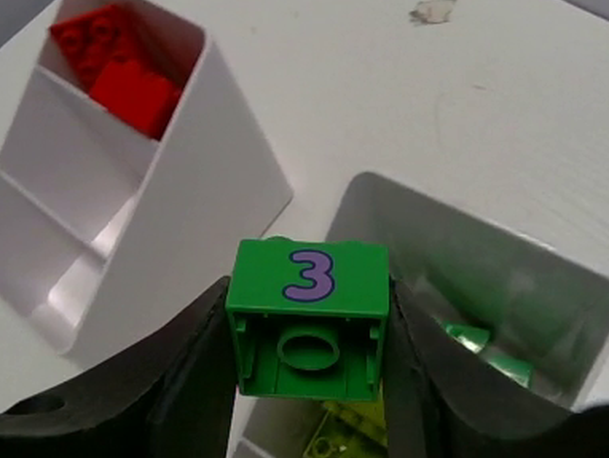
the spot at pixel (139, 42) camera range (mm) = 302
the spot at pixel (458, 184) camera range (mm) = 345
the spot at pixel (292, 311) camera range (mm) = 120
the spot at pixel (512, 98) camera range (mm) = 359
